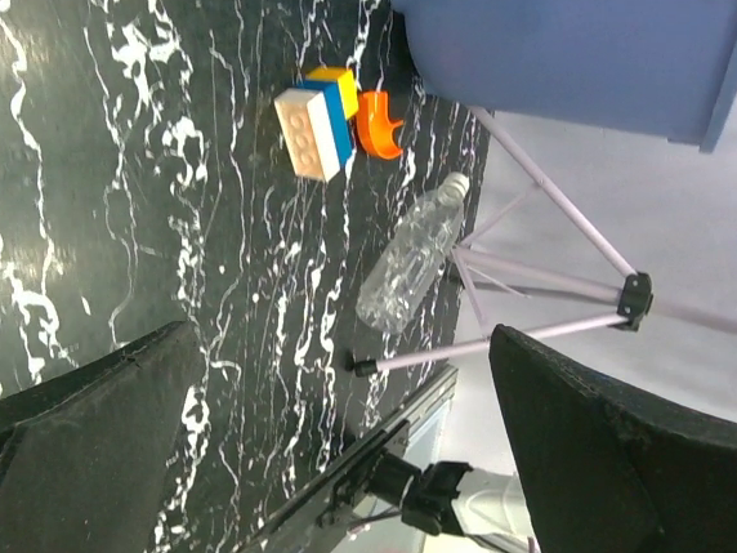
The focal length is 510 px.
(1) From the viewpoint of this shot, is the point at 701,465 under 0.027 m away? Return JSON.
Solution: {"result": false}
(2) What is the direct line distance between the point at 374,161 and the point at 172,334? Answer in m. Return JSON.
Solution: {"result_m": 0.400}
(3) Check whether the distance from the camera to the point at 172,334 exceeds 0.2 m. Return JSON.
Solution: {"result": false}
